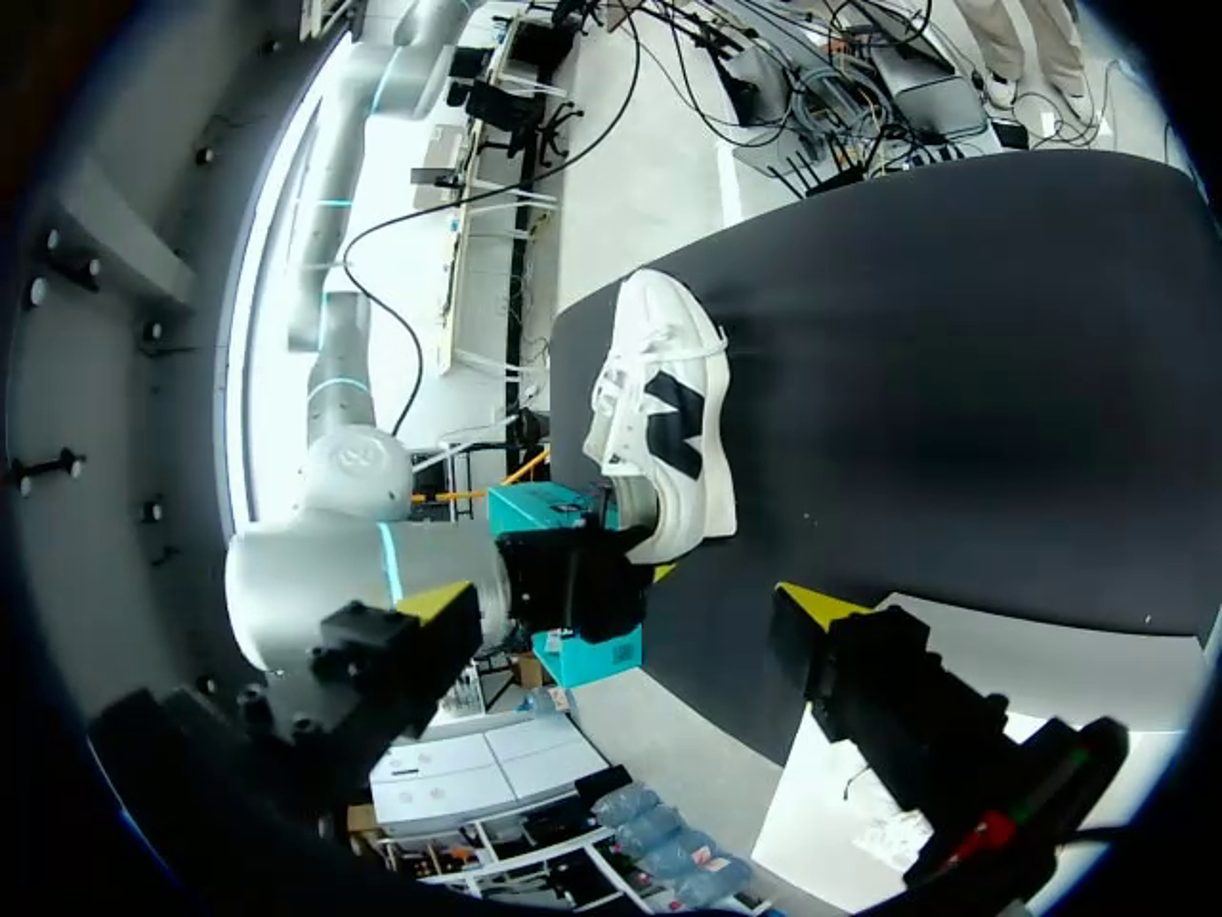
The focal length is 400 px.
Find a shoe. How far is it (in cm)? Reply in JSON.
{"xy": [663, 381], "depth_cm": 35.3}
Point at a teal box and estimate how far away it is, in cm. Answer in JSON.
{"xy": [545, 505], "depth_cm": 71.9}
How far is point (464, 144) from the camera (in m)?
2.706
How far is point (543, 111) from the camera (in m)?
2.600
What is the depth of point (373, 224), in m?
2.540
